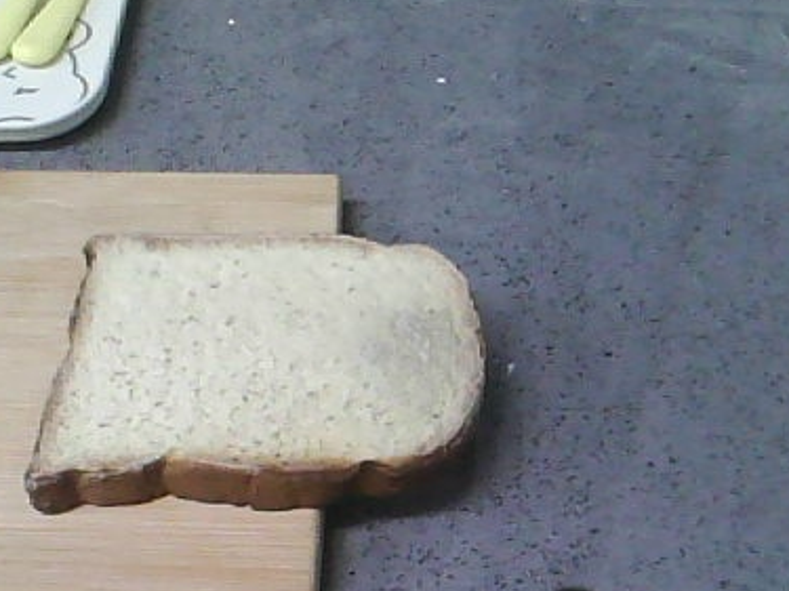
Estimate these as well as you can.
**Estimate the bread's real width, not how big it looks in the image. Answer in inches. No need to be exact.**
5 in

